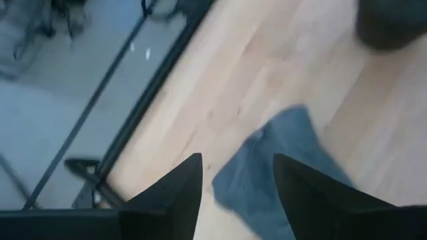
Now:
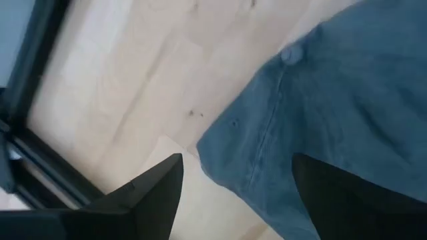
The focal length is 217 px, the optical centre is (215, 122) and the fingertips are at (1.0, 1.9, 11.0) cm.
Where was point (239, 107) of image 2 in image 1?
[233, 161]
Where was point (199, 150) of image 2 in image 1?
[213, 186]
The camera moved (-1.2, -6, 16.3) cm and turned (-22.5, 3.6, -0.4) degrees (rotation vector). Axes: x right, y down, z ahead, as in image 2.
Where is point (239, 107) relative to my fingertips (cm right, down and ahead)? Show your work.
Match in image 1: (233, 161)
Lens distortion: small
With the camera's turn undone = (233, 161) rotated by (22.5, -3.6, 0.4) degrees = (219, 75)
Disparity in y = 75 - 107 = -32 px
Pixels from centre = 75 - 122 = -47 px
Depth = (focal length * move down - pixels from centre * move ahead) / disparity = (217 * (-6) - (-47) * 16.3) / (-32) = (-1302 - (-766.1)) / (-32) = -535.9 / (-32) = 16.7 cm
Right of the camera = (x - centre x) * depth / focal length = (239 - 215) * 16.7 / 217 = 1.8 cm
Down from the camera = (y - centre y) * depth / focal length = (107 - 122) * 16.7 / 217 = -1.2 cm
Offset = (right, down, depth) - fingertips = (1.8, -1.2, 16.7) - (1.0, 1.9, 11.0) = (0.8, -3.1, 5.7) cm
If I closed now, would that point be between the fingertips? no
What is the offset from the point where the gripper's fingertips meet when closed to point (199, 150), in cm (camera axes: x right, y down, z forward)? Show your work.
Match in image 1: (213, 186)
Lens distortion: small
With the camera's turn undone = (213, 186) rotated by (22.5, -3.6, 0.4) degrees = (199, 99)
Disparity in y = 99 - 150 = -51 px
Pixels from centre = 99 - 122 = -23 px
Depth = (focal length * move down - pixels from centre * move ahead) / disparity = (217 * (-6) - (-23) * 16.3) / (-51) = (-1302 - (-374.9)) / (-51) = -927.1 / (-51) = 18.2 cm
Right of the camera = (x - centre x) * depth / focal length = (199 - 215) * 18.2 / 217 = -1.3 cm
Down from the camera = (y - centre y) * depth / focal length = (150 - 122) * 18.2 / 217 = 2.3 cm
Offset = (right, down, depth) - fingertips = (-1.3, 2.3, 18.2) - (1.0, 1.9, 11.0) = (-2.3, 0.4, 7.2) cm
If I closed now, would that point be between the fingertips? no
